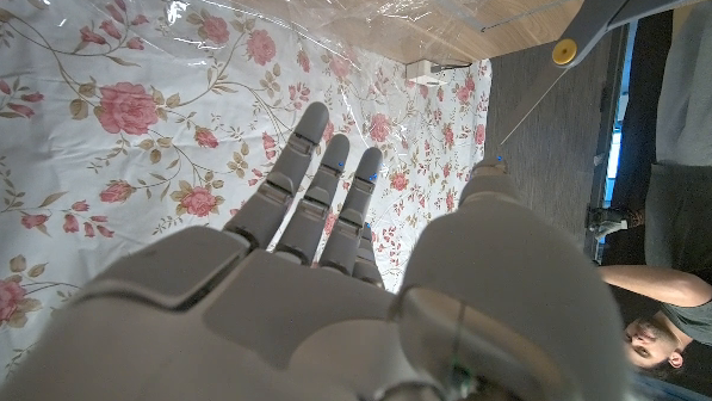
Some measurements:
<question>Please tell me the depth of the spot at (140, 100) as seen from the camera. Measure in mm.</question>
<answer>458 mm.</answer>
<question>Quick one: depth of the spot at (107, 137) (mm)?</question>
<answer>435 mm.</answer>
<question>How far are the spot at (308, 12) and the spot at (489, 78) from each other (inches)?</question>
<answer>35.7 in.</answer>
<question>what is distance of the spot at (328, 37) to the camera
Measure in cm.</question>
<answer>66.6 cm.</answer>
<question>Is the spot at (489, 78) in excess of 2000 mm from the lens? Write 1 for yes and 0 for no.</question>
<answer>0</answer>
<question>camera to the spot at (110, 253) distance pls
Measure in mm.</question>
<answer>448 mm.</answer>
